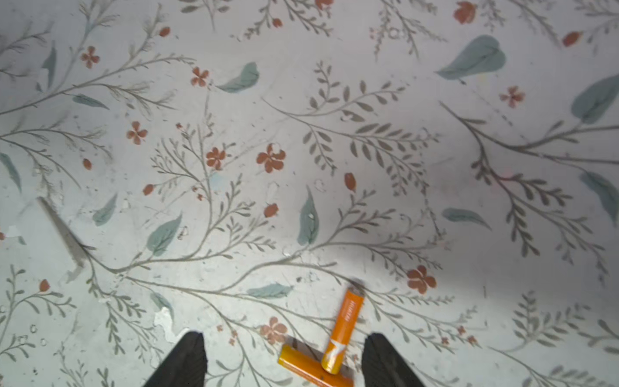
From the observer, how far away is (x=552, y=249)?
16.1cm

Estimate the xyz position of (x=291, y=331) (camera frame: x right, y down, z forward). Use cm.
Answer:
(-1.1, 7.6, 17.4)

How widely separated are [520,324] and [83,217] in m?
0.268

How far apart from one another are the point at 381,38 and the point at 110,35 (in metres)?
0.178

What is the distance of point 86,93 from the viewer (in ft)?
0.613

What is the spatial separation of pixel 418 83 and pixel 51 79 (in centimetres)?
24.5

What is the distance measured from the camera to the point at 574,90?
6.28 inches

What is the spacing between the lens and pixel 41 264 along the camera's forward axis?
0.191 meters

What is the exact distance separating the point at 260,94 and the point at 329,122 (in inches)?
1.79

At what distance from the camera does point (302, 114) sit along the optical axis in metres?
0.173

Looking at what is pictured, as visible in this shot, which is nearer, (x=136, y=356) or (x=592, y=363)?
(x=592, y=363)

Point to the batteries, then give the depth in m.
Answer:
(336, 354), 0.164 m

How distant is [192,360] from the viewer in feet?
0.269

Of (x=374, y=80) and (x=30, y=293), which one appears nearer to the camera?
(x=374, y=80)

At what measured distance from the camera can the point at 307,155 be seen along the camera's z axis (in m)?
0.173

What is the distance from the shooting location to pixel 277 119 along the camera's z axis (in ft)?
0.571

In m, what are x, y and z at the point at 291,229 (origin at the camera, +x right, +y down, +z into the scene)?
(-0.011, 0.019, 0.174)

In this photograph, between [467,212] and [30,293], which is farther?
[30,293]
